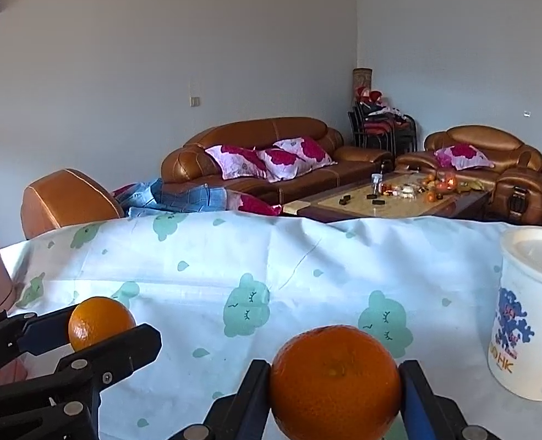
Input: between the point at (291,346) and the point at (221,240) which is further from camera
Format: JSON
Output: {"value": "point at (221,240)"}
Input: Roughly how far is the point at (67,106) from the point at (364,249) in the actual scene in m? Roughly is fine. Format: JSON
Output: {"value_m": 2.6}
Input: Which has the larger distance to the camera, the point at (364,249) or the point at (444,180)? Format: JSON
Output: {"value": "point at (444,180)"}
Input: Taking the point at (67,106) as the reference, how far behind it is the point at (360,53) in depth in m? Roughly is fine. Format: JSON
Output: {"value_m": 2.1}
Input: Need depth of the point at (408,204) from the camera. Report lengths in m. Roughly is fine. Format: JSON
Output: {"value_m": 1.6}
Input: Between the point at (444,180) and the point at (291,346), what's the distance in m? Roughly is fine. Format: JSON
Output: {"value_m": 2.0}
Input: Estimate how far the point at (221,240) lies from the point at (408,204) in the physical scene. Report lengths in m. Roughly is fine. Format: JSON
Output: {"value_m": 1.5}
